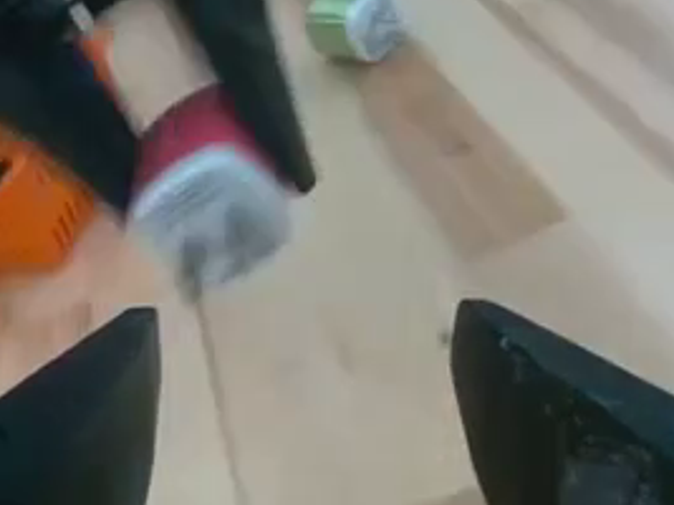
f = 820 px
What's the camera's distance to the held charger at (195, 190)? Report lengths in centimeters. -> 16.0
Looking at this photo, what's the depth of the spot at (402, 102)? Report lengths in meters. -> 0.362
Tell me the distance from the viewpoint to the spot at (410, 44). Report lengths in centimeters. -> 39.2
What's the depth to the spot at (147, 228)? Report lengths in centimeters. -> 16.4
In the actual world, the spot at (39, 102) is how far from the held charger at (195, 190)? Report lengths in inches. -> 1.9
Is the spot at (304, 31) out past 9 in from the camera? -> Yes
